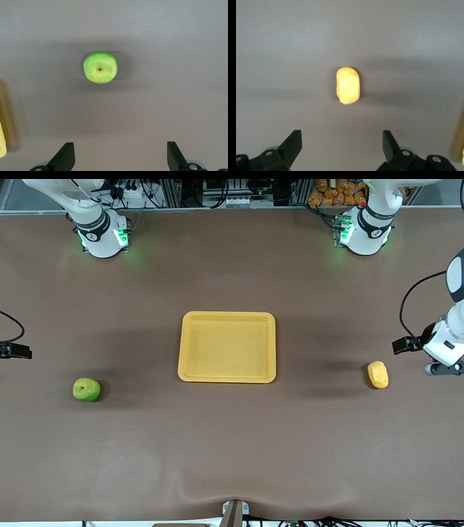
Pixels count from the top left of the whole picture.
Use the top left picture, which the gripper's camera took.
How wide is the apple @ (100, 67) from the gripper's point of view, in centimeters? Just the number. 7.9
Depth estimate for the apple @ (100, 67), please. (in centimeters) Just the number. 36.2
